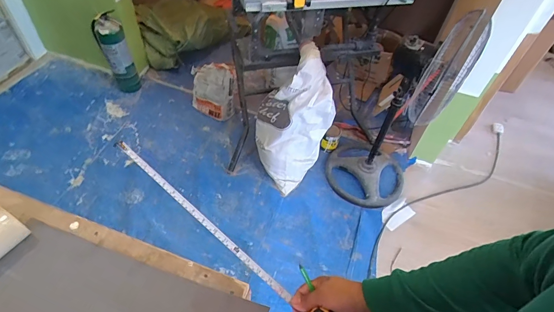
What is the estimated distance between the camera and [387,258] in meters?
1.56

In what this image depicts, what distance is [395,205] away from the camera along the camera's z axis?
5.715ft

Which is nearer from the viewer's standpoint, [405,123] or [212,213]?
[212,213]

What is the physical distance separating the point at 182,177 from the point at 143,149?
1.063 feet

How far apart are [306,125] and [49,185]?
4.331 feet

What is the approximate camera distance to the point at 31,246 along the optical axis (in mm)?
655

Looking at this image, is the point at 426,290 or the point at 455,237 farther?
the point at 455,237

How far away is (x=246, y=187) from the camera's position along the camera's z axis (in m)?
1.75

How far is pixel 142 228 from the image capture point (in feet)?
5.09

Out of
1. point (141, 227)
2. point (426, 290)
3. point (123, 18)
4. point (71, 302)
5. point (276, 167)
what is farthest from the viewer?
point (123, 18)

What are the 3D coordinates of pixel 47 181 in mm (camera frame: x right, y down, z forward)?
(-1160, 129, 1704)

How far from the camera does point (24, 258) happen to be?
25.12 inches

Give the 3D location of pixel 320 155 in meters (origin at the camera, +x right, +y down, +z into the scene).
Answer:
(0.240, -0.001, 1.850)

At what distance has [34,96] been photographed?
6.645ft

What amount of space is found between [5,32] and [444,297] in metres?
2.71

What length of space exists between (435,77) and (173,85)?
1598 mm

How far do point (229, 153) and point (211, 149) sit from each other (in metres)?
0.11

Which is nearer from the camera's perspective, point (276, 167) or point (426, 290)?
point (426, 290)

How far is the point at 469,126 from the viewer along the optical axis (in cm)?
209.8

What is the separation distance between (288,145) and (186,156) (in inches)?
23.47

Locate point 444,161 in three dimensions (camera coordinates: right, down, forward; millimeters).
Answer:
(1005, 30, 2021)

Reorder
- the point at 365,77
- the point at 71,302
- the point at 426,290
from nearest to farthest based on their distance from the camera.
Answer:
the point at 426,290 < the point at 71,302 < the point at 365,77

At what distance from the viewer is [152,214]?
159.4cm
